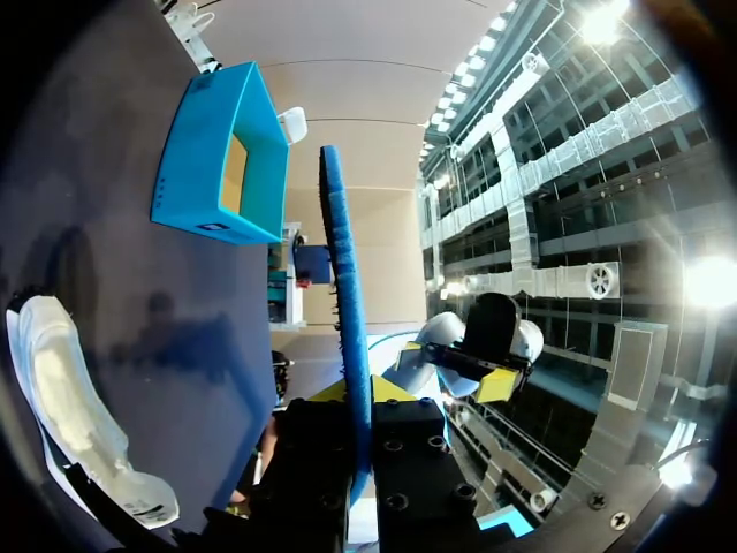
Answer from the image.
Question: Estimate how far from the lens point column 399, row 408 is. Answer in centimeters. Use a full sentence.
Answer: Measured from the camera, point column 399, row 408 is 7.2 centimeters away.

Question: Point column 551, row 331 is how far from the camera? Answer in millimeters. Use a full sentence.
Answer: In this image, the depth of point column 551, row 331 is roughly 3897 millimeters.

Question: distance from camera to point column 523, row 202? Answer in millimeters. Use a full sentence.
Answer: Point column 523, row 202 has a depth from the camera of 3866 millimeters.

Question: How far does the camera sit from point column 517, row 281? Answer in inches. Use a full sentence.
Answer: Point column 517, row 281 has a depth from the camera of 168.5 inches.

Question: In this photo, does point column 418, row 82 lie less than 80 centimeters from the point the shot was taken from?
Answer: no

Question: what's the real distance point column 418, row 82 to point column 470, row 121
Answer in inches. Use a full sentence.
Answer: Between point column 418, row 82 and point column 470, row 121, the distance is 185.1 inches.

